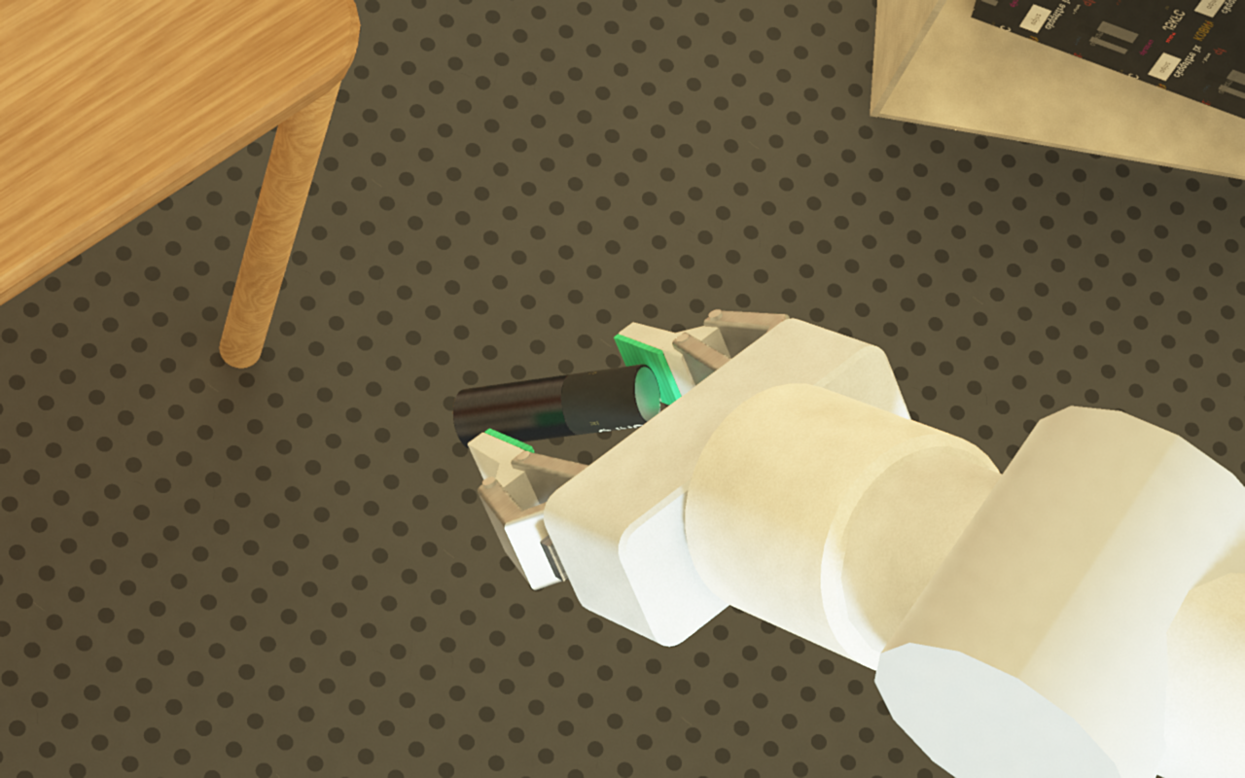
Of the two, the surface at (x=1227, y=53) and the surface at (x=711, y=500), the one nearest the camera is the surface at (x=711, y=500).
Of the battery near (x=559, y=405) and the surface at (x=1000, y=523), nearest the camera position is the surface at (x=1000, y=523).
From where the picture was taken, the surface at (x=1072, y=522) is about 1.05 m away.
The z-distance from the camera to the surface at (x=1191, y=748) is 1.05 m.
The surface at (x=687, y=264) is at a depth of 2.61 m.
